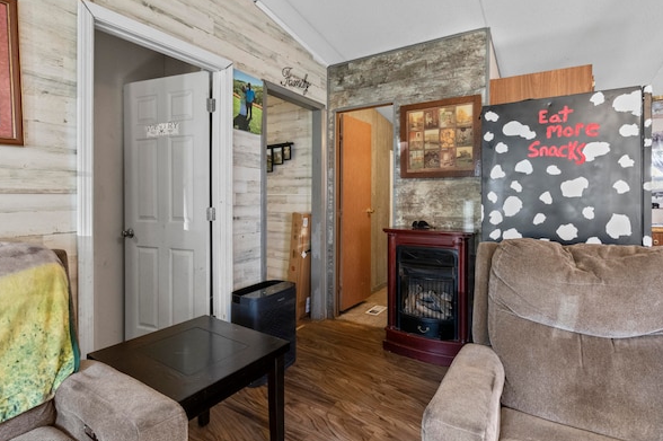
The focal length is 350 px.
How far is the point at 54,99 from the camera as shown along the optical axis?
170 cm

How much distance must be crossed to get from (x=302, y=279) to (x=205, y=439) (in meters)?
1.99

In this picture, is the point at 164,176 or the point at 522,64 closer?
the point at 164,176

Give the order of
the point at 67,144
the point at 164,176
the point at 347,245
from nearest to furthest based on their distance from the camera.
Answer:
1. the point at 67,144
2. the point at 164,176
3. the point at 347,245

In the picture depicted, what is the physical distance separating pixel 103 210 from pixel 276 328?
1.56 meters

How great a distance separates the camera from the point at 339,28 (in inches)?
120

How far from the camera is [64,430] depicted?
116 cm

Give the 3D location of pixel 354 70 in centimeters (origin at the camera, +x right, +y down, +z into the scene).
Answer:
(23, -150, 355)

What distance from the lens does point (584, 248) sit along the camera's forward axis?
1.42m

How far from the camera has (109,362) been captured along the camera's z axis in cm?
136

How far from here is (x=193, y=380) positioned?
123cm

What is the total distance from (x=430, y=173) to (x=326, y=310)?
1749 millimetres

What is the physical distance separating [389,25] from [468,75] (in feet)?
2.53

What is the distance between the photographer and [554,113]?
2.01 m

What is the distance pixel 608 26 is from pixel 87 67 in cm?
357

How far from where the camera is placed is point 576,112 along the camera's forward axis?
6.44 feet

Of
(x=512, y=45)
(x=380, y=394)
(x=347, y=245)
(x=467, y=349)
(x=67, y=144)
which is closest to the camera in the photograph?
(x=467, y=349)

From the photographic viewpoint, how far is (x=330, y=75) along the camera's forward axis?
371 centimetres

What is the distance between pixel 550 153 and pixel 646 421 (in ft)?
4.61

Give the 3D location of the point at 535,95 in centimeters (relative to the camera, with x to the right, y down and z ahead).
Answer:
(153, -93, 264)

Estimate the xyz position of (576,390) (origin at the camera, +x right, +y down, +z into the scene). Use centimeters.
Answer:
(84, 58, 118)

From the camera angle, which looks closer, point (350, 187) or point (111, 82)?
point (111, 82)

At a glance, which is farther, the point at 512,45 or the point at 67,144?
the point at 512,45
